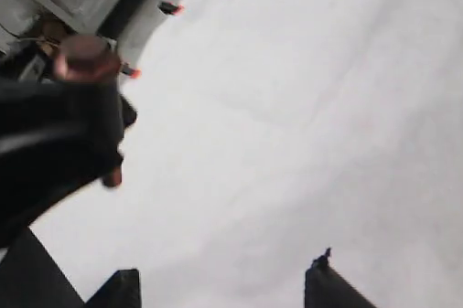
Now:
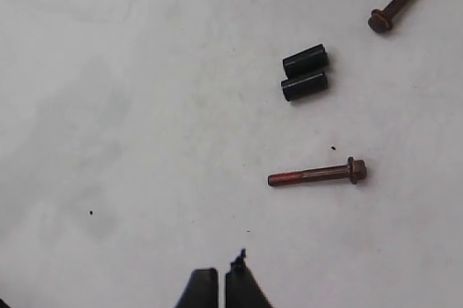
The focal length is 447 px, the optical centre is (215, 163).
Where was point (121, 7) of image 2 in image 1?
[305, 113]
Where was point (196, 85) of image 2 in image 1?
[381, 206]
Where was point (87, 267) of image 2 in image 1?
out of view
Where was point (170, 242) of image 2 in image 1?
out of view
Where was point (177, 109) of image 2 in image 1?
[357, 228]
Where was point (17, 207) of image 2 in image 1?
[177, 292]
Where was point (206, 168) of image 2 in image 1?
[386, 304]
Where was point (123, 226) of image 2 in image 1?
out of view
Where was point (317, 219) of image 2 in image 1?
out of view
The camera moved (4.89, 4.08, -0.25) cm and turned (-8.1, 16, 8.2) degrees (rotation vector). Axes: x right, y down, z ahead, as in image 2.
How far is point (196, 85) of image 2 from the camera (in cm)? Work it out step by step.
Match in image 1: (381, 206)
Lens distortion: small
With the camera's turn undone = (381, 206) rotated by (8.1, -16, -8.2) degrees = (249, 128)
Parallax in x = 249 - 196 = 53 px
Pixels from centre = 249 - 215 = 34 px
Depth = (focal length * move right - pixels from centre * move ahead) / parallax = (447 * 4.89 - 34 * (-0.25)) / 53 = (2185.83 - (-8.5)) / 53 = 2194.33 / 53 = 41.4 cm
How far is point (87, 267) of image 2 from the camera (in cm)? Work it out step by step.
Match in image 1: out of view, so can't triangulate
Depth ~ 42.4 cm
